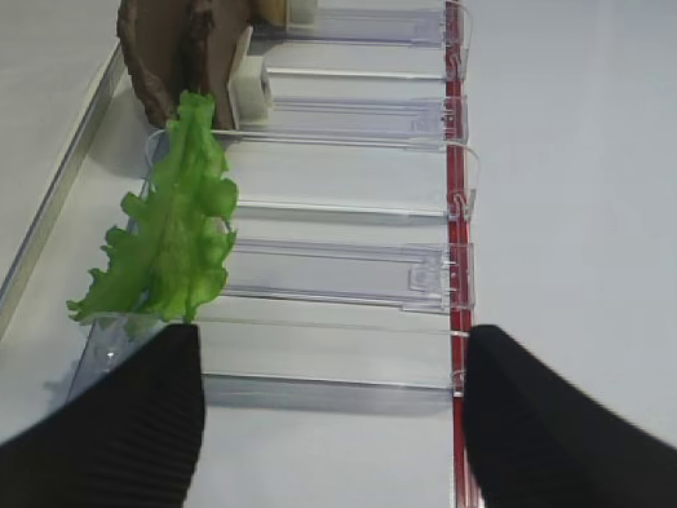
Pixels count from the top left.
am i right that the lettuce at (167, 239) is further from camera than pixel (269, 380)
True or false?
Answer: False
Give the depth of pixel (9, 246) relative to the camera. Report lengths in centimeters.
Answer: Around 35 cm.
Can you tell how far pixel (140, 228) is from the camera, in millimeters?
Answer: It's 253 mm away.
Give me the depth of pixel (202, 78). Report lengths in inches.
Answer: 13 in.
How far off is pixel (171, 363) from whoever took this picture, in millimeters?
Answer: It's about 101 mm away.
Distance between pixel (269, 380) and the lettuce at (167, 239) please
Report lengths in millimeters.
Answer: I'd say 88 mm.
